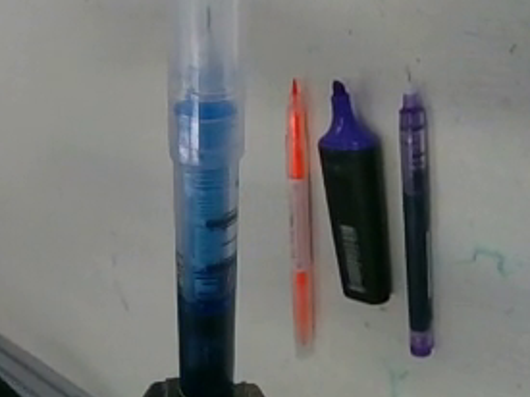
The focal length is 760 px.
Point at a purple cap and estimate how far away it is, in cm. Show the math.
Location: (347, 132)
Edge pixels: (347, 93), (347, 149)
Span in the image = 149 − 93 = 56 px
Actual span ≈ 2.3 cm
Distance from the camera = focal length × actual span ÷ span in the image = 760 × 2.3 ÷ 56 = 31.2 cm
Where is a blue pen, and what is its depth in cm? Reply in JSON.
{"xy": [203, 139], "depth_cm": 10.7}
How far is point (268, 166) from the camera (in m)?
0.36
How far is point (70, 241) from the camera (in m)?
0.55
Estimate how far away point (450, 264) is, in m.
0.31
